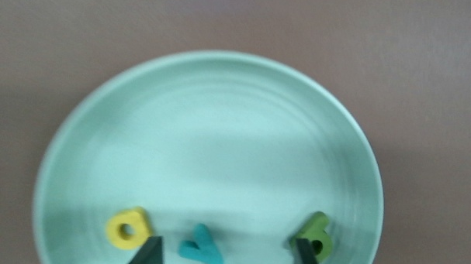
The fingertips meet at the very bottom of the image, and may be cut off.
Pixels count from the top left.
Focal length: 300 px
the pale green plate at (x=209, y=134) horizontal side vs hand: left
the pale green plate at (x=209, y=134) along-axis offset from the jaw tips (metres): 0.025
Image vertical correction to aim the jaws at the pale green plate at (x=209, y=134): up
